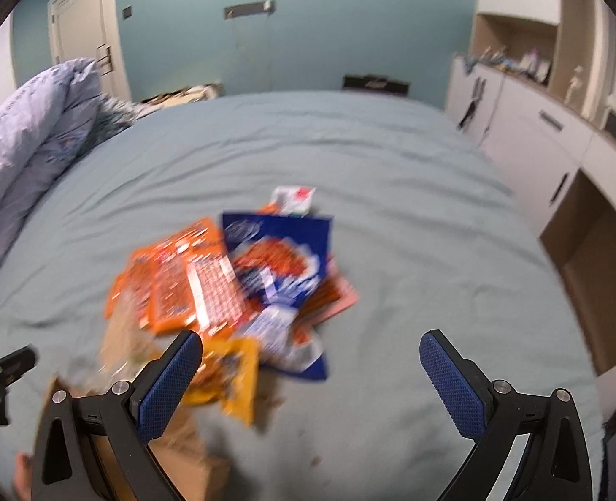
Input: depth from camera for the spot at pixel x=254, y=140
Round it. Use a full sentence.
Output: From where the picture was taken, the spot at pixel x=254, y=140 is about 50cm away.
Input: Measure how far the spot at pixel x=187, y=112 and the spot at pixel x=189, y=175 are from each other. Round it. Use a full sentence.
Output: The spot at pixel x=187, y=112 and the spot at pixel x=189, y=175 are 46cm apart.
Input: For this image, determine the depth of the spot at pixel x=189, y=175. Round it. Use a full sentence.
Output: The depth at the spot at pixel x=189, y=175 is 42cm.
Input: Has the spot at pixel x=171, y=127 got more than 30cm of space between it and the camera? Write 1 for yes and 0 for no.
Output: 1
